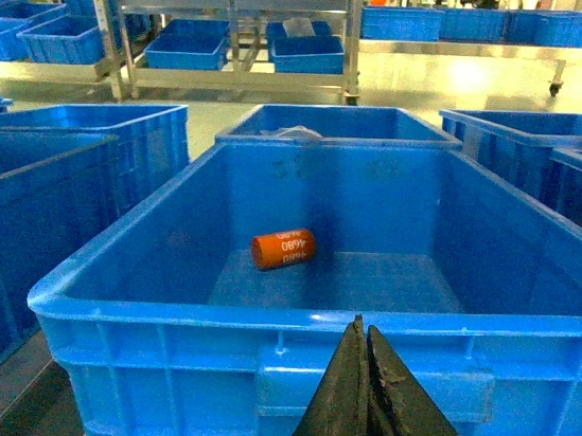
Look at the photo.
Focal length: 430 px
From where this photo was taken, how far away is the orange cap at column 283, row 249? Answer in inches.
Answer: 22.3 inches
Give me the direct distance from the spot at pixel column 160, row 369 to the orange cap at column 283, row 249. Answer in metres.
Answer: 0.373 metres
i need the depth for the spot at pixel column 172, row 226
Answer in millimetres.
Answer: 367 millimetres
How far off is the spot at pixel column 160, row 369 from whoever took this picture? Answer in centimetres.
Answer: 19.9 centimetres
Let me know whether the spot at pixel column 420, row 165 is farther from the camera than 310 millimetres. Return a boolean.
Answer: true
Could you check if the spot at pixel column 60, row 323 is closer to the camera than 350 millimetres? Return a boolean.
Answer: true
